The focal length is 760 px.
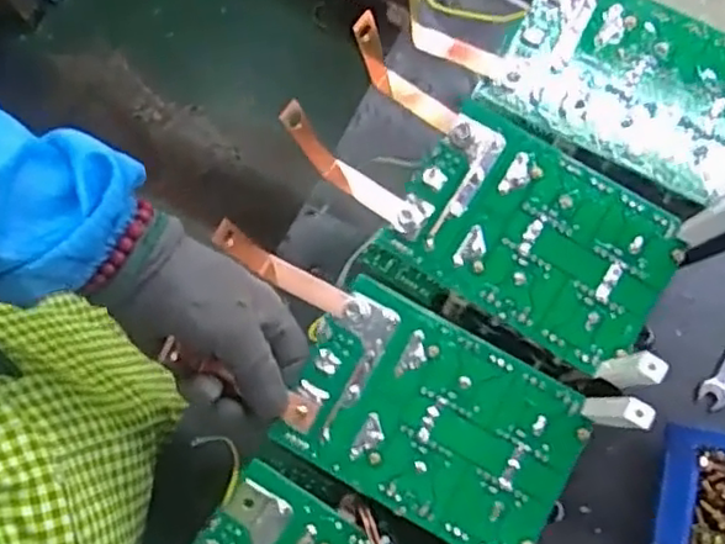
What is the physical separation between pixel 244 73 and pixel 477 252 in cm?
110.7

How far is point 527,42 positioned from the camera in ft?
1.590

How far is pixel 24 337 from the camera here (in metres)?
0.511

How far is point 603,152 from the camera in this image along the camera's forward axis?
483 mm

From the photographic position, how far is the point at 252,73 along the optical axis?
1.463 metres

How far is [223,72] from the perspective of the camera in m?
1.466

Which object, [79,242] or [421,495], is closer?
[79,242]

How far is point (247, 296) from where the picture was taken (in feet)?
1.391

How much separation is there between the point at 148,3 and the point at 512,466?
4.106ft

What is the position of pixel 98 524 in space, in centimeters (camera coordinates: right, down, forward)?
(-15.1, 14.5, 44.0)

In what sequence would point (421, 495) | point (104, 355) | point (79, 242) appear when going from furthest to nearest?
1. point (104, 355)
2. point (421, 495)
3. point (79, 242)

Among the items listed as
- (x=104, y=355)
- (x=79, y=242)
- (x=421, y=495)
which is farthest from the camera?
(x=104, y=355)

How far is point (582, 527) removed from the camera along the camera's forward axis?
0.564m

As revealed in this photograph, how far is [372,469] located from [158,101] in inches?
43.96

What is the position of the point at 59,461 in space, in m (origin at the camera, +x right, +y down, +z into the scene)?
(-0.168, 0.105, 0.426)

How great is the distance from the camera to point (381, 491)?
444 mm

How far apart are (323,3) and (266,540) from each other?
1142mm

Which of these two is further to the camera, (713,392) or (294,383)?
(713,392)

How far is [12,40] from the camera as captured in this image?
1.397 m

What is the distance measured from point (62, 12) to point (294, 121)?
1183 mm

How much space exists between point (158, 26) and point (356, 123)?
3.147ft

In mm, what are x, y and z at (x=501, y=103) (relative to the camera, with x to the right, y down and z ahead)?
(90, -109, 486)

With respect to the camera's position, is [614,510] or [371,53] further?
[614,510]
